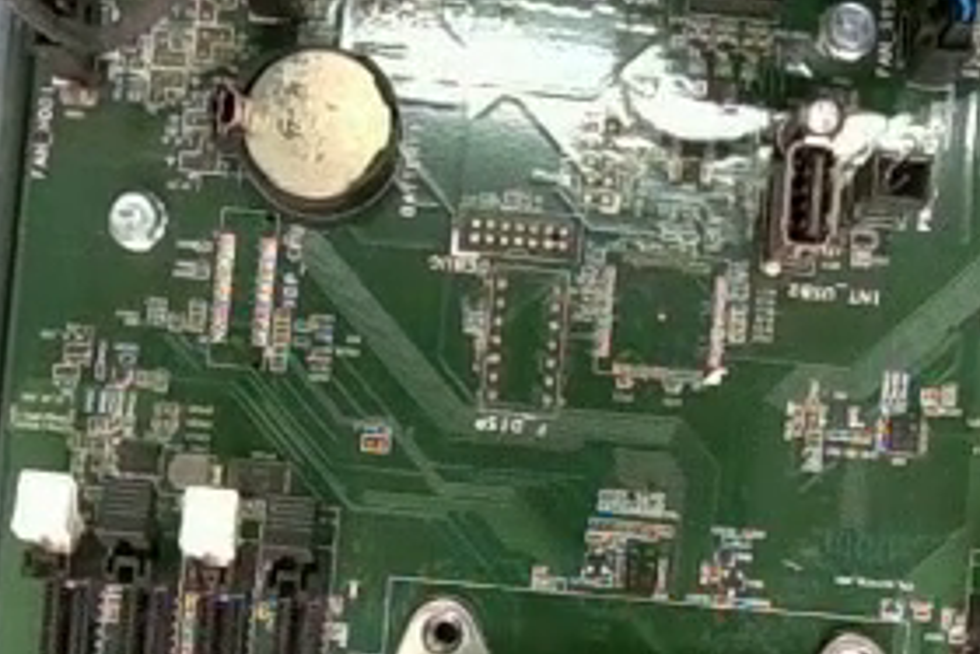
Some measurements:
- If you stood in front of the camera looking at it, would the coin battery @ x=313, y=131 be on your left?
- No
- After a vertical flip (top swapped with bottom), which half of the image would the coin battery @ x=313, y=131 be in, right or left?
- Left
